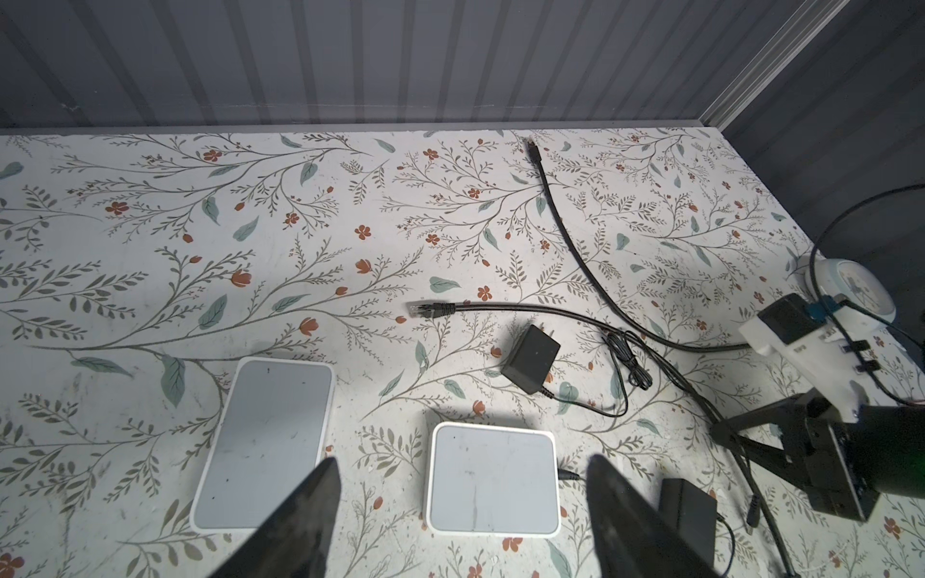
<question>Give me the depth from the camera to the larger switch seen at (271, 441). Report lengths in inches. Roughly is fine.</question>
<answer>9 inches.</answer>
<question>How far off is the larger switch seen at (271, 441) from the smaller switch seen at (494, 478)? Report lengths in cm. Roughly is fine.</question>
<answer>I'd say 16 centimetres.</answer>
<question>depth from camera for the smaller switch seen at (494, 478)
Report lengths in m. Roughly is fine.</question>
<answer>0.25 metres or so.</answer>
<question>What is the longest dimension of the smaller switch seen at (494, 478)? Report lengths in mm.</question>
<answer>Approximately 106 millimetres.</answer>
